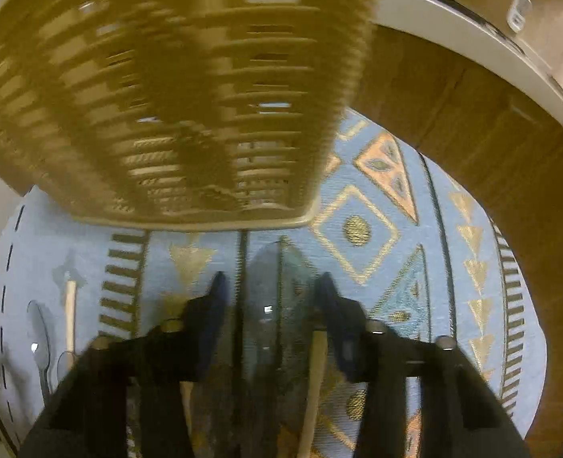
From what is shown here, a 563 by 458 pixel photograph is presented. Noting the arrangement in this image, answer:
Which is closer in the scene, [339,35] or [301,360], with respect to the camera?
[339,35]

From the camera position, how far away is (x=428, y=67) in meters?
0.227

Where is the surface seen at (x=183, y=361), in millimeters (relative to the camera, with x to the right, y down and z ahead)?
(-30, 41, 64)

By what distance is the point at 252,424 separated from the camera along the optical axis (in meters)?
0.100

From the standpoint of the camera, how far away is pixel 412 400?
0.343 ft

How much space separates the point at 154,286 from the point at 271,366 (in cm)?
7.9

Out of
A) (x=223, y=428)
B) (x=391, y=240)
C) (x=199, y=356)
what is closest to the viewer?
(x=199, y=356)

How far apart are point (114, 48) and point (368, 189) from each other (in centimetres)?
15.4

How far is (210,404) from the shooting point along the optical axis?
10.3cm

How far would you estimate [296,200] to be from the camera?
12.0 cm

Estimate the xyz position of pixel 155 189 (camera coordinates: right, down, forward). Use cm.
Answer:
(-5.7, -1.7, 10.0)

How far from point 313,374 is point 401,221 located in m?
0.106

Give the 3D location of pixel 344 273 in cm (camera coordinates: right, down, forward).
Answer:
(3.5, 2.5, 13.4)

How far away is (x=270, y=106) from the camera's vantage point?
0.064m

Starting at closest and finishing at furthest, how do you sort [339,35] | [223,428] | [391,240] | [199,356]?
[339,35] < [199,356] < [223,428] < [391,240]

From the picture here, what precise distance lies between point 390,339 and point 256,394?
0.077m

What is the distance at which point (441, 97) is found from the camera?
271 mm

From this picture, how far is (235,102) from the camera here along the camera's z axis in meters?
0.060

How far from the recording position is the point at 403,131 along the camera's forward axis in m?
0.348

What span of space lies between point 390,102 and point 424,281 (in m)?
0.274

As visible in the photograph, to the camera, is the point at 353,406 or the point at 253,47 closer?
the point at 253,47

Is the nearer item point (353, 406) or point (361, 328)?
point (361, 328)

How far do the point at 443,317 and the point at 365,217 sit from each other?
8.4 cm
